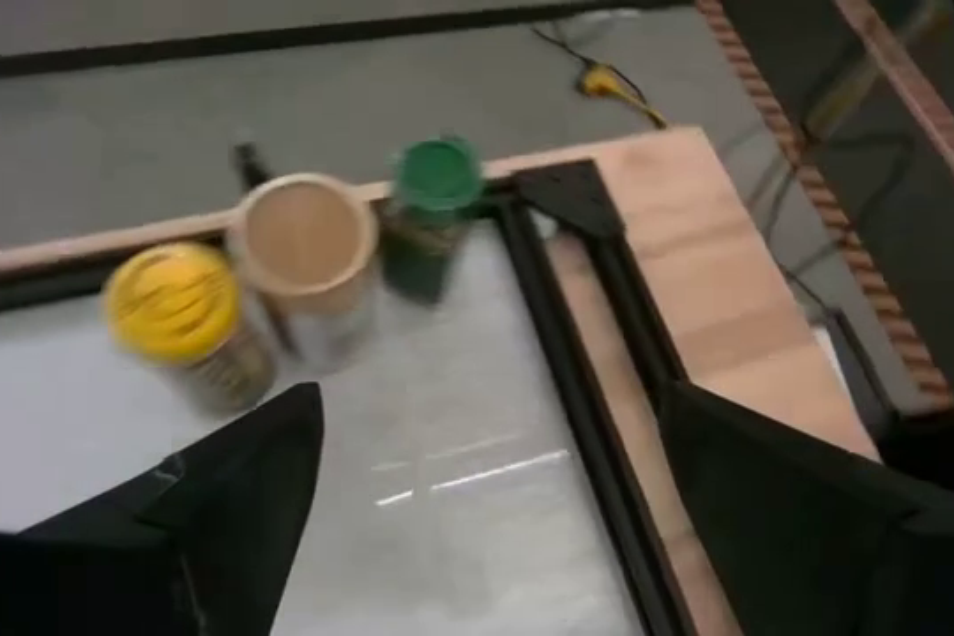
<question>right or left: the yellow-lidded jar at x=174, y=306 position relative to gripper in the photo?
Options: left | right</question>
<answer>left</answer>
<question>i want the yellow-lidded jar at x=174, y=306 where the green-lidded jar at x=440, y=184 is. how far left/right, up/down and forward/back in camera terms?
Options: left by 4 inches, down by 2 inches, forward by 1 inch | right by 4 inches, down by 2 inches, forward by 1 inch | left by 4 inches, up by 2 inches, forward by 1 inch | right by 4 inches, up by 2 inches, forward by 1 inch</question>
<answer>right by 4 inches, up by 2 inches, forward by 1 inch</answer>
